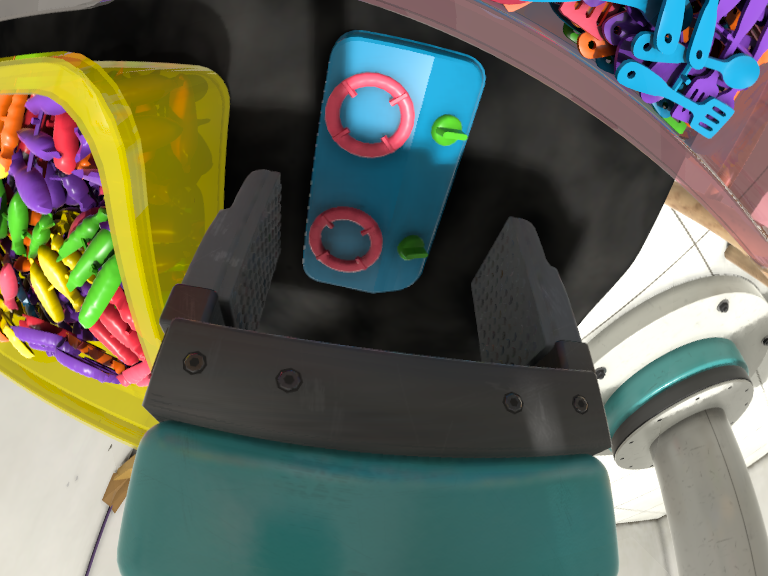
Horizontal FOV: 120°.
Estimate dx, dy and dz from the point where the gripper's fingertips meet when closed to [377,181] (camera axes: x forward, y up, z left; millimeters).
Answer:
(1, 19, 4)

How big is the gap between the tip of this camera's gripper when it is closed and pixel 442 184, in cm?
3.1

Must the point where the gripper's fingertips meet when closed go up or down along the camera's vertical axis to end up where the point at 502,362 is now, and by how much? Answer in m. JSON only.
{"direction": "down", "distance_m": 0.043}

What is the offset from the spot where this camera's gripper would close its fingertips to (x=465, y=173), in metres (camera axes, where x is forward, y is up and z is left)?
(0.010, 0.026, -0.031)

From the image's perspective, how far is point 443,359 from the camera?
0.07 metres

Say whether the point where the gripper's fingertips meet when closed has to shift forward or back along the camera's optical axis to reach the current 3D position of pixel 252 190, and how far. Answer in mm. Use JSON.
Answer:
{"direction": "back", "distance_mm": 29}

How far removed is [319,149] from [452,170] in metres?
0.05

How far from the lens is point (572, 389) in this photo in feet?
0.24

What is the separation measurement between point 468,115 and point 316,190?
6.3 centimetres

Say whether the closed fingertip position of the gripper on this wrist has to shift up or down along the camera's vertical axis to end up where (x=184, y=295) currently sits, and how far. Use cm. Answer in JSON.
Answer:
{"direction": "down", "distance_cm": 2.1}

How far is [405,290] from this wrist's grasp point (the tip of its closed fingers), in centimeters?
5.7

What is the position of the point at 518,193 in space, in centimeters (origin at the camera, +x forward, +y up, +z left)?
(14.3, 3.9, -5.6)

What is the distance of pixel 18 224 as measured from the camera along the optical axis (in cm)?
10.7

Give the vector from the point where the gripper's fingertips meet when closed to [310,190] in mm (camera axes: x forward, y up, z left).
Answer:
(7, 18, 30)

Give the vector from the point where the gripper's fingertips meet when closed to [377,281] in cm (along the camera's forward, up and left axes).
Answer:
(3.1, -1.7, 0.4)

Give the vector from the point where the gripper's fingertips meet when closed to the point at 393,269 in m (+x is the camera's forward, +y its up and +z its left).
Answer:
(0.030, -0.012, -0.003)

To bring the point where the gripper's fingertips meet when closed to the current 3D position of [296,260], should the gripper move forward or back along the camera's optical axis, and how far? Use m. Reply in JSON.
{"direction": "forward", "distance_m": 0.046}

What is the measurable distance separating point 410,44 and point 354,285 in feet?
0.33

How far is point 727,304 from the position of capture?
40.0cm

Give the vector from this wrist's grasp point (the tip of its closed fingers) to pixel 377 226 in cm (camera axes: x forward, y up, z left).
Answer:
(1.1, 0.4, 0.4)
